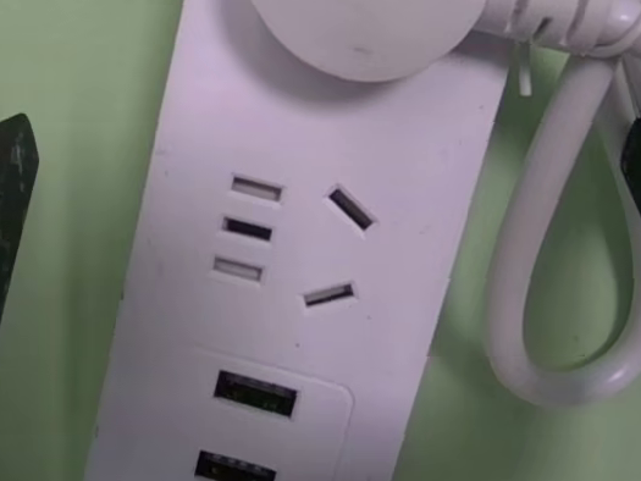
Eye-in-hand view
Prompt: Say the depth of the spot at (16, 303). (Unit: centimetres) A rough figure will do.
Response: 16 cm

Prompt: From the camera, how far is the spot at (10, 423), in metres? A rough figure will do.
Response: 0.16 m

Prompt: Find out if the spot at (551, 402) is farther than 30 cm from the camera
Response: no

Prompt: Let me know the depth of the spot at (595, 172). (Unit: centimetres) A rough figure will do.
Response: 15 cm

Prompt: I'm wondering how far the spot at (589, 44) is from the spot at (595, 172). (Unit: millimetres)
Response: 45 mm

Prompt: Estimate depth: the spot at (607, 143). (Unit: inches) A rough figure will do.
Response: 5 in

